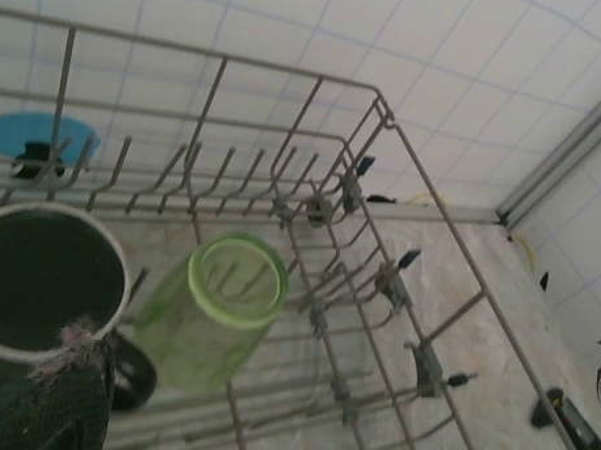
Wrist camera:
1. Along the tool's pointing axis, how far past the tip is the black handled mug? Answer in a sentence.
Looking down the gripper's axis, the fingertips are behind the black handled mug by 13.2 cm.
2. how far is the black handled mug off the gripper centerline, left or right? Answer in a sentence.
The left-right offset of the black handled mug with respect to the end effector is 15.6 cm left.
